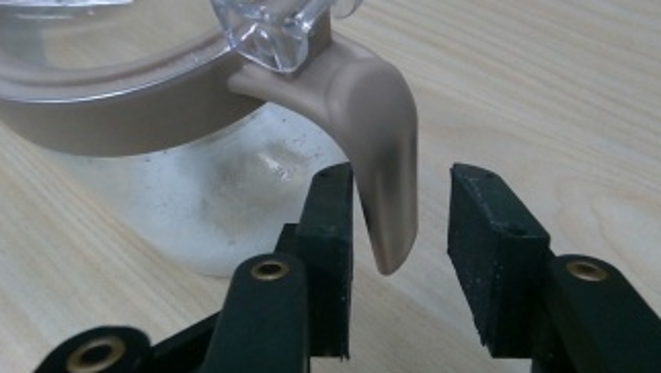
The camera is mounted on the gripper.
Question: How far is the spot at (372,330) from where the picture was taken, in centimeters?
Answer: ~14.2 centimeters

Question: Compare the depth of the spot at (276,308) and the spot at (493,37); which is closer to the camera?
Answer: the spot at (276,308)

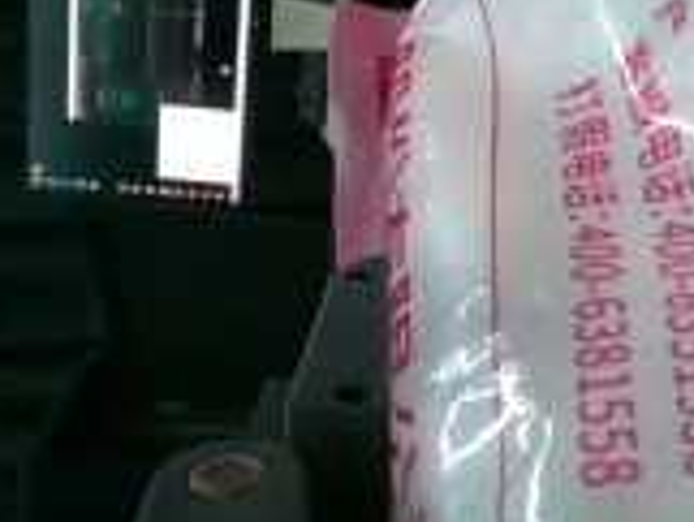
Question: How far is the spot at (657,291) from where the picture was taken, in centimeters?
Answer: ~8.2 centimeters

